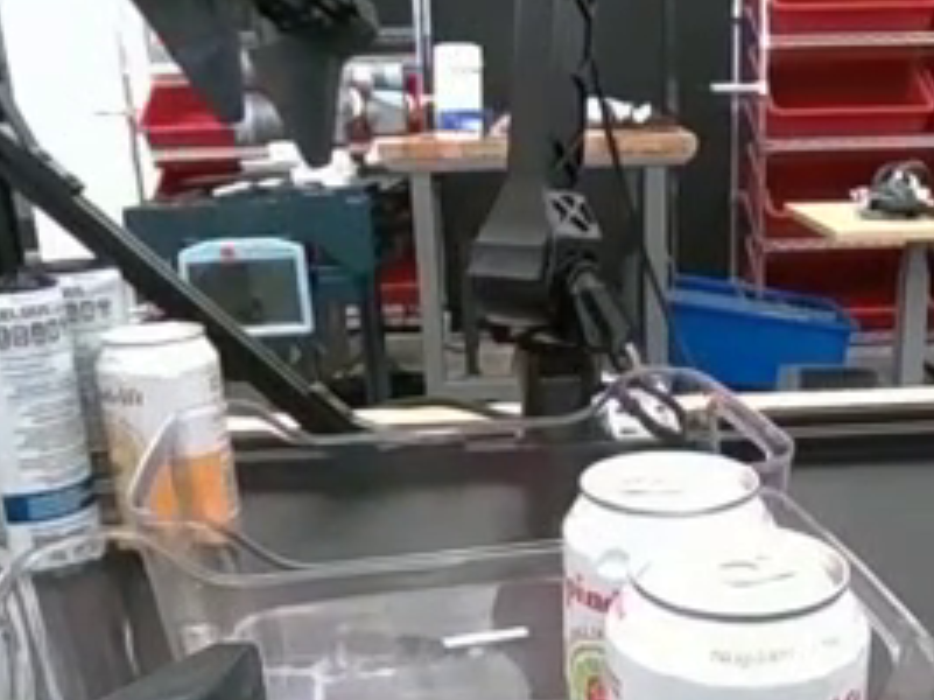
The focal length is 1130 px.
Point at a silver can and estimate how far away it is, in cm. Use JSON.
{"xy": [5, 309], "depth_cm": 54.9}
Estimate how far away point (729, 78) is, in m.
2.920
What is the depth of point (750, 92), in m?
2.779
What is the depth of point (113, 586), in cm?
57.9
